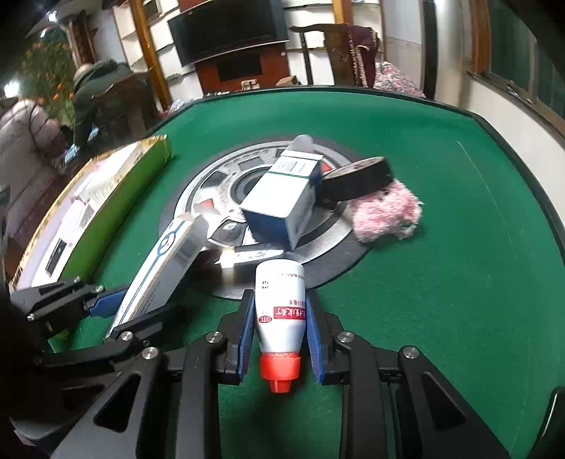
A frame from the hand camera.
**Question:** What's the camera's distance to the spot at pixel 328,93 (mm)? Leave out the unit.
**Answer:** 411

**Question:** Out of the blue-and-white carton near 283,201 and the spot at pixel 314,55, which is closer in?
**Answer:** blue-and-white carton near 283,201

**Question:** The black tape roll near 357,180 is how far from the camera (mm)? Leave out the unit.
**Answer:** 140

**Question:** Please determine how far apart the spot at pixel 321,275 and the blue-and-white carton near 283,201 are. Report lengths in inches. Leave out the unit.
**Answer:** 2.1

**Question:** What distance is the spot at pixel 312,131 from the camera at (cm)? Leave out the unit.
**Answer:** 27.7

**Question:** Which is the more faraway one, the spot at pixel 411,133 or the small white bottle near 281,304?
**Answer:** spot at pixel 411,133

